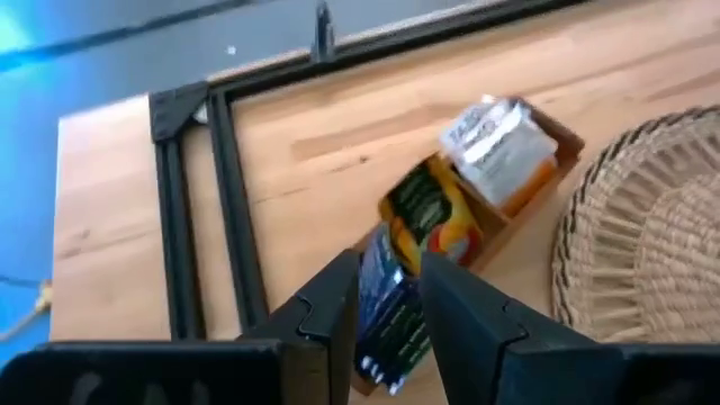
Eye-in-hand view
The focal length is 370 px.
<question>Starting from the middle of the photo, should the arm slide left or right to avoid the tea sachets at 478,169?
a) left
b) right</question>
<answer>a</answer>
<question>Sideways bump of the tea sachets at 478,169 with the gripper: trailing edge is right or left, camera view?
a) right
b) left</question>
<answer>b</answer>
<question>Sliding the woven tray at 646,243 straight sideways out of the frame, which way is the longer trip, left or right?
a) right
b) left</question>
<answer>b</answer>
